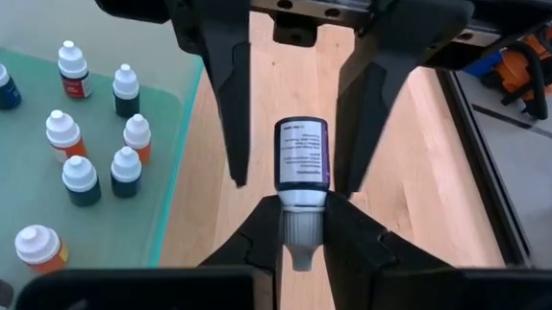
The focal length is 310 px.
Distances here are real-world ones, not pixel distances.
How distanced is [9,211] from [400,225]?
0.310 metres

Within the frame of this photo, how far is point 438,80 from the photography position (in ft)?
1.552

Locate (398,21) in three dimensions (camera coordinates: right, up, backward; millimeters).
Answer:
(46, 50, -115)

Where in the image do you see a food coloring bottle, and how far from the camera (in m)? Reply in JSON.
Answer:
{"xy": [302, 159], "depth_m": 0.106}

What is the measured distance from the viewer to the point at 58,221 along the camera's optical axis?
19.7 centimetres

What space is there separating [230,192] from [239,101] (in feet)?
0.495

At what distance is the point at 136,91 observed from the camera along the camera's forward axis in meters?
0.235

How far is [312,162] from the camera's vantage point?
0.348 ft

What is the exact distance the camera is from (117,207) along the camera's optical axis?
0.706ft

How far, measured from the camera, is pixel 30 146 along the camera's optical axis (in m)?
0.214

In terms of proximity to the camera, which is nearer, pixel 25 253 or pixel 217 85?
pixel 217 85

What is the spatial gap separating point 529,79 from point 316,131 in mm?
2828

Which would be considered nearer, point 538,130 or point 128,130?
point 128,130

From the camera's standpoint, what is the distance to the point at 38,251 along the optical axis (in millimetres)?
158

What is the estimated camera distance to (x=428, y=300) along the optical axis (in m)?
0.044

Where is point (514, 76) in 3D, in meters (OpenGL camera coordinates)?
(1.759, 0.581, -2.275)

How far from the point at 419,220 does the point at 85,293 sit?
329mm
